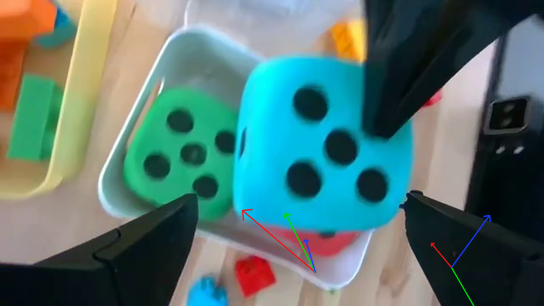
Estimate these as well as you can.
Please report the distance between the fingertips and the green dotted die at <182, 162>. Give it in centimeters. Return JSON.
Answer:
{"value_cm": 10.2}
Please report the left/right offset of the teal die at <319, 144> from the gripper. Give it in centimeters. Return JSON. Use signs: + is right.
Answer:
{"right_cm": 1.0}
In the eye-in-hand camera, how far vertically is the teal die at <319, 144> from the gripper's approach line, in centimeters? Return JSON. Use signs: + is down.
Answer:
{"down_cm": -1.7}
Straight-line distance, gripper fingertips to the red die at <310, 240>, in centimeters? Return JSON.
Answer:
{"value_cm": 10.3}
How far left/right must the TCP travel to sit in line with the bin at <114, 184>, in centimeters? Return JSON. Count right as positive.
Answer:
{"right_cm": -11.5}
